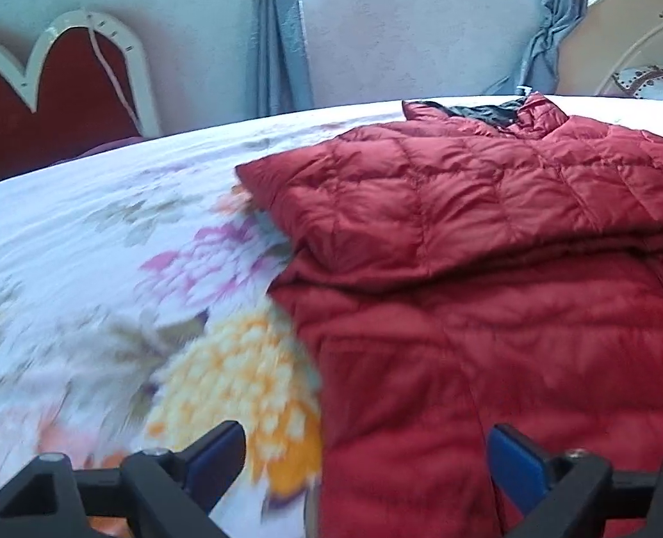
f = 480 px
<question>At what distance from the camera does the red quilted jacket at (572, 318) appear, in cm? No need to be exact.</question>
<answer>21 cm</answer>
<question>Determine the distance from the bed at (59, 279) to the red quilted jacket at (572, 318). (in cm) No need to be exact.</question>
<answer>36 cm</answer>
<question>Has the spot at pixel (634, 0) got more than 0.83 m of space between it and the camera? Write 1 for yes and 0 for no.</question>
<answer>1</answer>
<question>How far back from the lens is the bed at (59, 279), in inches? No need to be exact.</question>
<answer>14 in</answer>
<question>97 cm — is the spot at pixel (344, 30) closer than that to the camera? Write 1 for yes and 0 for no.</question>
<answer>0</answer>
